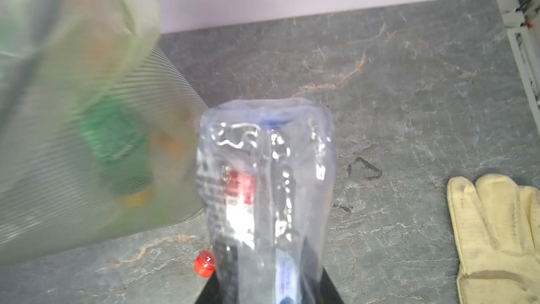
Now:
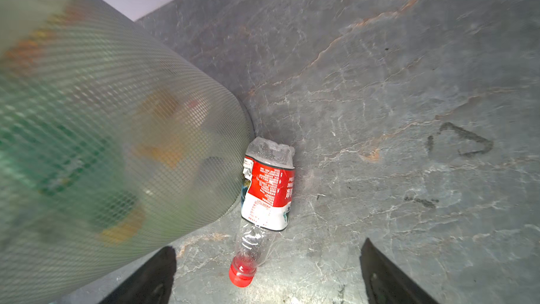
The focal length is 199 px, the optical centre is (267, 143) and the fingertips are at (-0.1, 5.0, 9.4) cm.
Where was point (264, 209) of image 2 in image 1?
[235, 207]
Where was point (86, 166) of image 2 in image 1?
[131, 149]
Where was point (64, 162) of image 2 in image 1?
[122, 145]
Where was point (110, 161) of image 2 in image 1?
[145, 148]
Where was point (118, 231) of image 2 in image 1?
[134, 199]
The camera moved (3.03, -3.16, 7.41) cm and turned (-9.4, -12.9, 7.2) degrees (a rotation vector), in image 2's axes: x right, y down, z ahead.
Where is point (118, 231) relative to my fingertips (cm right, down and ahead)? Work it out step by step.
In image 1: (134, 199)
Lens distortion: small
Without the rotation = (134, 199) rotated by (9.4, 12.9, -7.2) degrees = (199, 172)
Disparity in x = 199 − 118 = 81 px
Pixels from centre = 199 − 267 = -68 px
Depth = (focal length × move right − pixels from centre × move ahead) ÷ disparity = (199 × 3.03 − (-68) × 7.41) ÷ 81 = (602.97 − (-503.88)) ÷ 81 = 1106.85 ÷ 81 = 13.7 cm
Right of the camera ≈ -10.3 cm
Down from the camera ≈ 5.7 cm
Offset = (right, down, depth) − fingertips = (-10.3, 5.7, 13.7) − (-0.1, 5.0, 9.4) = (-10.2, 0.7, 4.3) cm
Is that point where the fingertips would close? no
